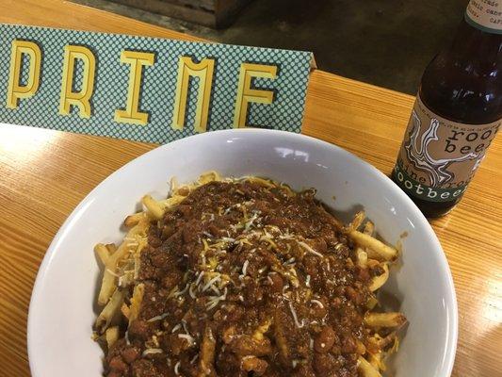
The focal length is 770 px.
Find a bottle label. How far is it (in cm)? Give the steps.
Location: (440, 155)
Opposite edges: (400, 186), (501, 119)
Span in pixels = √((501 − 400)² + (186 − 119)²) = 121 px
Actual span ≈ 7.0 cm
Depth = focal length × actual span ÷ span in pixels = 770 × 7.0 ÷ 121 = 44.5 cm
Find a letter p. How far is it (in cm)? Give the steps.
Location: (16, 72)
Opposite edges: (15, 107), (28, 40)
Span in pixels = √((28 − 15)² + (107 − 40)²) = 68 px
Actual span ≈ 5.0 cm
Depth = focal length × actual span ÷ span in pixels = 770 × 5.0 ÷ 68 = 56.6 cm
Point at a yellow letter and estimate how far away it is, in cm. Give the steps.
Location: (202, 94)
Opposite edges: (182, 128), (201, 60)
Span in pixels = √((201 − 182)² + (128 − 60)²) = 71 px
Actual span ≈ 5.0 cm
Depth = focal length × actual span ÷ span in pixels = 770 × 5.0 ÷ 71 = 54.2 cm
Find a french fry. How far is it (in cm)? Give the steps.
Location: (373, 246)
Opposite edges: (348, 232), (395, 257)
Span in pixels = √((395 − 348)² + (257 − 232)²) = 53 px
Actual span ≈ 3.0 cm
Depth = focal length × actual span ÷ span in pixels = 770 × 3.0 ÷ 53 = 43.6 cm
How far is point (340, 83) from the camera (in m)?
0.573
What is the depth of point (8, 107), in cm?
56.2
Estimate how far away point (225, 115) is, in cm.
54.1
